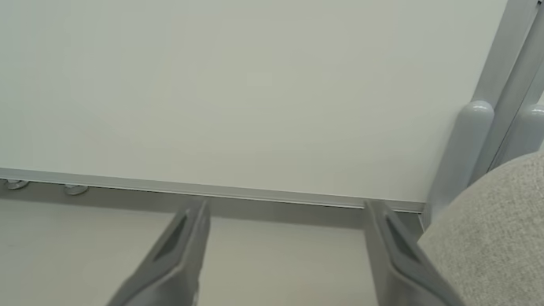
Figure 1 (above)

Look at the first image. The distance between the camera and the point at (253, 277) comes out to 49.3 centimetres.
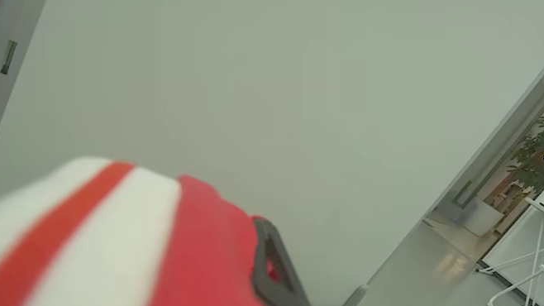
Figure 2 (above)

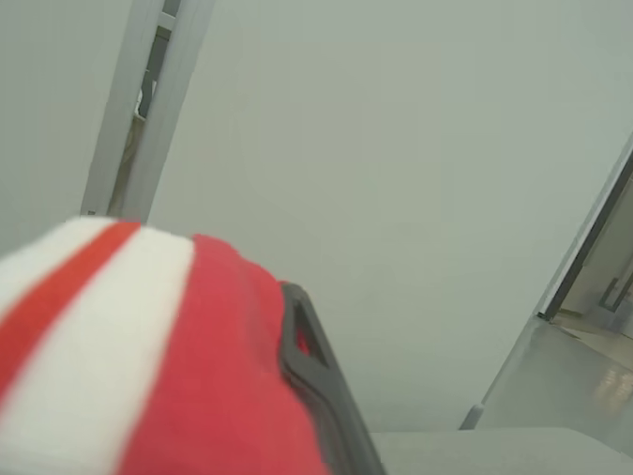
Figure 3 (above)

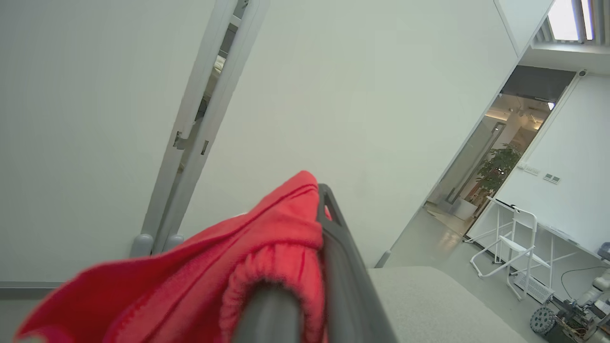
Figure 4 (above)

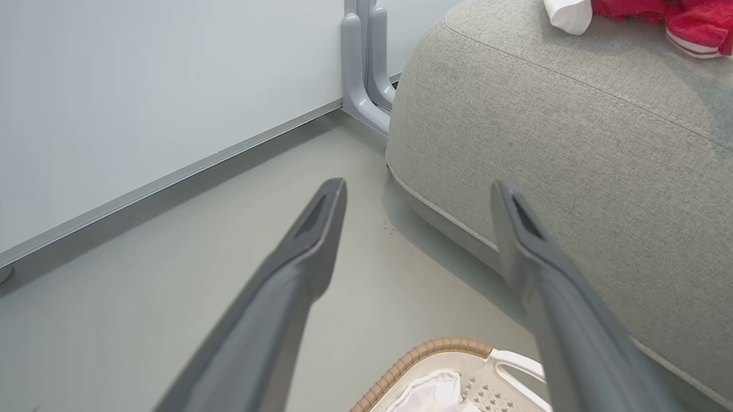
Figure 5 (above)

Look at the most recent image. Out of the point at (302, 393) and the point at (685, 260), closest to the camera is the point at (685, 260).
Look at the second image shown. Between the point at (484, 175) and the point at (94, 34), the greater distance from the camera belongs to the point at (484, 175).
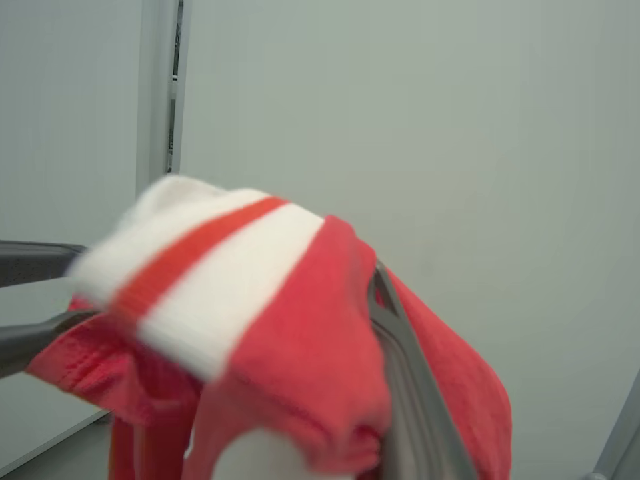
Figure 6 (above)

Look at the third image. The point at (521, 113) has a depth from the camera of 84.4 centimetres.
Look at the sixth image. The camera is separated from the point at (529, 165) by 50.2 centimetres.
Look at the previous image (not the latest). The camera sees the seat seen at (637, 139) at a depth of 27.7 centimetres.
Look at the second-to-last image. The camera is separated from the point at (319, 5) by 58.3 centimetres.
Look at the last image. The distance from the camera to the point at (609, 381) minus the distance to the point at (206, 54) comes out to -25.9 centimetres.
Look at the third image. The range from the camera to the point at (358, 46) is 66.4 centimetres.
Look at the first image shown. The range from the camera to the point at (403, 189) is 52.9 centimetres.
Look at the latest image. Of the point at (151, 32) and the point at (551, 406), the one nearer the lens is the point at (551, 406).
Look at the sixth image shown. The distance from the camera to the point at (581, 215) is 48.0 centimetres.
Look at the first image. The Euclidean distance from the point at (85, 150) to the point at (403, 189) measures 44.6 centimetres.
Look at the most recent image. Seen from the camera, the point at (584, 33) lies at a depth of 45.0 centimetres.
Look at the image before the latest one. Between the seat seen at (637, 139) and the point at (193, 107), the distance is 55.1 centimetres.
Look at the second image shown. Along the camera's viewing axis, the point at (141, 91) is 51.4 centimetres out.
